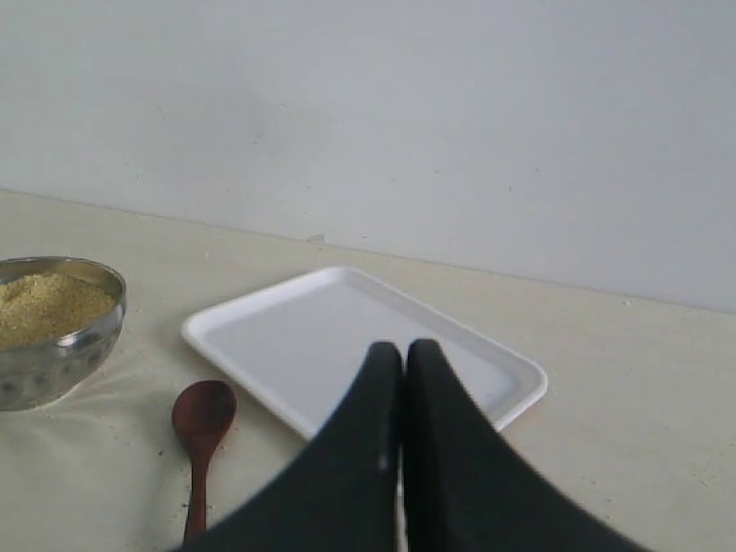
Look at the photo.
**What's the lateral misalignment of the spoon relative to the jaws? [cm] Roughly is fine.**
With respect to the gripper tips, the lateral displacement of the spoon is 13 centimetres left.

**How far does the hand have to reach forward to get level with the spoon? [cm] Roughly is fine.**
The along-axis distance from the fingertips to the spoon works out to 26 centimetres.

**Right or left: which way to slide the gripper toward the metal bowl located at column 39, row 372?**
To grasp the metal bowl, the jaws have to slide left.

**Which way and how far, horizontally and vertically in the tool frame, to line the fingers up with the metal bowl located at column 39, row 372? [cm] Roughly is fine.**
To center the metal bowl located at column 39, row 372 on the tool axis, the gripper moves 22 centimetres left and 16 centimetres down.

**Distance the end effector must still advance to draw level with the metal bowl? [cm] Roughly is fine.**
The along-axis distance from the fingertips to the metal bowl works out to 24 centimetres.

